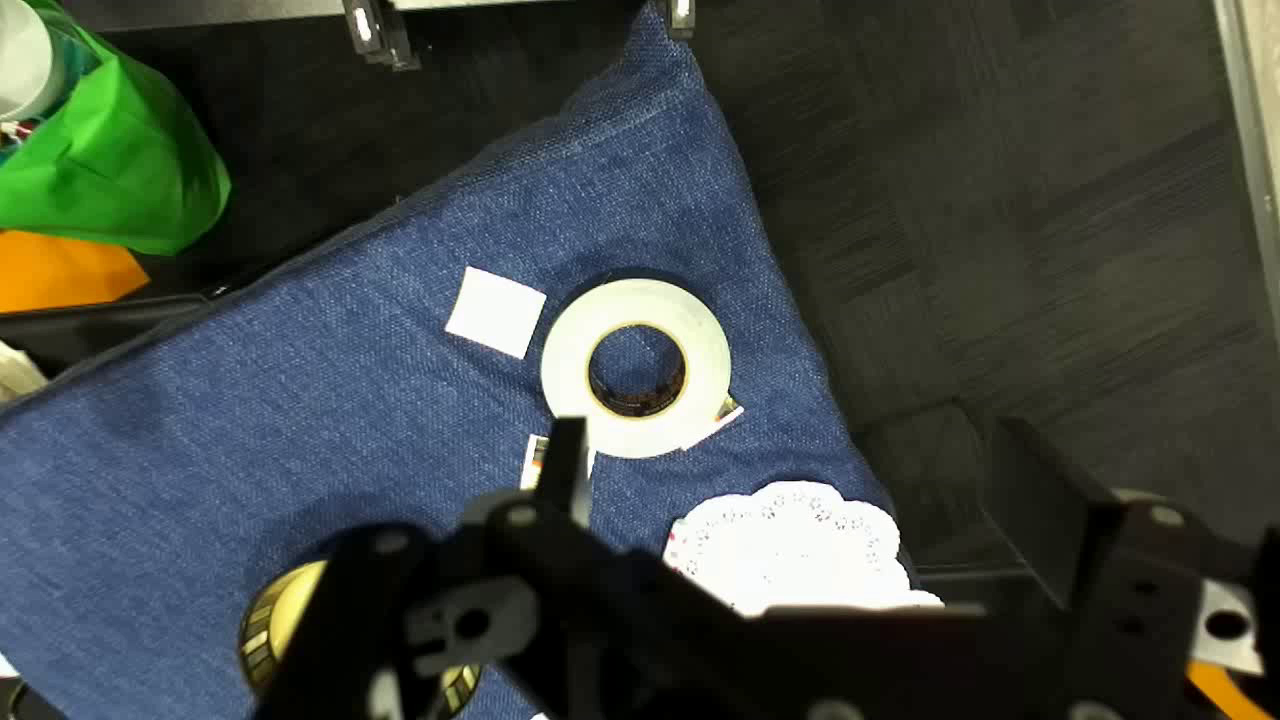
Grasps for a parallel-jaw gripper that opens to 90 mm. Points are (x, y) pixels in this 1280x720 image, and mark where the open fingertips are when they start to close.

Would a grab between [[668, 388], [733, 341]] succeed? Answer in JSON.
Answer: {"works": false, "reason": "finger_hits_object"}

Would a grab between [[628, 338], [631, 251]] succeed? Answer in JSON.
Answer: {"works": true}

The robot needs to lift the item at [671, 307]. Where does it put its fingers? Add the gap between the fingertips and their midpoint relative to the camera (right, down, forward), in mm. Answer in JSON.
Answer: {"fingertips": [[662, 349], [734, 331]], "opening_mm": 59, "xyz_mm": [41, -18, 587]}

